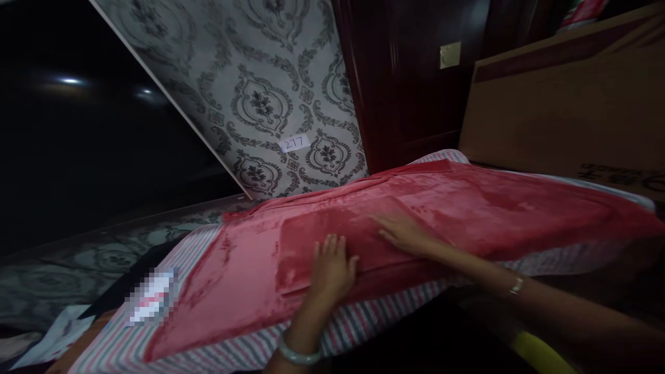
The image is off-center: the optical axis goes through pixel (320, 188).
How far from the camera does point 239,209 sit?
0.901 metres

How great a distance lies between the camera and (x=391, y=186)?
29.32 inches

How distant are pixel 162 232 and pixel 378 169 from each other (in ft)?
3.957

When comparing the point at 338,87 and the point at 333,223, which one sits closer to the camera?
the point at 333,223

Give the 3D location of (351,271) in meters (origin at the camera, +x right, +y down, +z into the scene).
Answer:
(0.059, 0.209, 0.317)

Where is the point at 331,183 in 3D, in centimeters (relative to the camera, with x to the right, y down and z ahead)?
(5.7, -2.2, 87.4)

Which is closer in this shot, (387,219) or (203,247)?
(387,219)

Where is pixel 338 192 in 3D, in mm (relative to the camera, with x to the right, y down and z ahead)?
(81, 31, 762)

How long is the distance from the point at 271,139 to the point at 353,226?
552mm

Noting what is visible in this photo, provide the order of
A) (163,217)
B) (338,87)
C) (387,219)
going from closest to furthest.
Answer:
1. (387,219)
2. (338,87)
3. (163,217)

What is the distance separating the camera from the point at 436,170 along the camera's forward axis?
0.774 metres

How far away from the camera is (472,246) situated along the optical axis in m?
0.407

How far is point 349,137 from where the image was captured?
0.759 metres

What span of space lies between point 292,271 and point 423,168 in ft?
2.648

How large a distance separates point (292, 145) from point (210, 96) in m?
0.341

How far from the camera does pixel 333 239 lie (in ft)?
1.296

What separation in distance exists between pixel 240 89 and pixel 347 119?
1.368 ft

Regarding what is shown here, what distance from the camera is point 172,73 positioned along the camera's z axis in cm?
52.2

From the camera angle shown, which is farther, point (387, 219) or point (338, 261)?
point (387, 219)

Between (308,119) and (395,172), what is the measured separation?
0.531 meters

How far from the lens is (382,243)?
39.5 centimetres

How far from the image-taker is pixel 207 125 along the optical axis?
2.049 feet

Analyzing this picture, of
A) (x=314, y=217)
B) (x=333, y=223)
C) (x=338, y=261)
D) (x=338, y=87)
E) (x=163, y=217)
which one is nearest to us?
(x=338, y=261)
